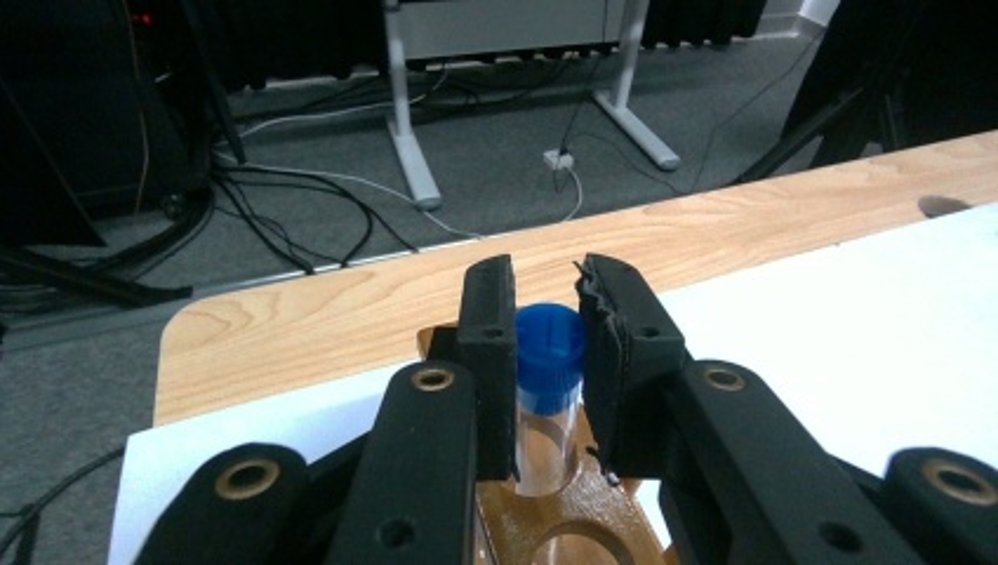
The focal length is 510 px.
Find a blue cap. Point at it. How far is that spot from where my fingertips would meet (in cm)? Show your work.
Where the fingertips would meet: pixel (542, 317), depth ≈ 11.4 cm
Blue cap: pixel (549, 323), depth ≈ 9.4 cm
Ahead = object depth - fingertip depth = 9.4 - 11.4 = -2.0 cm
Right of the fingertips ≈ 0.0 cm
Down from the fingertips ≈ 0.0 cm
Straight-line distance = √(ahead² + right² + down²) = √((-2.0)² + 0.0² + 0.0²) = 2.0 cm
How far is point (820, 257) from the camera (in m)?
0.32
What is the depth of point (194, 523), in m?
0.05
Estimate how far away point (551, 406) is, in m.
0.09
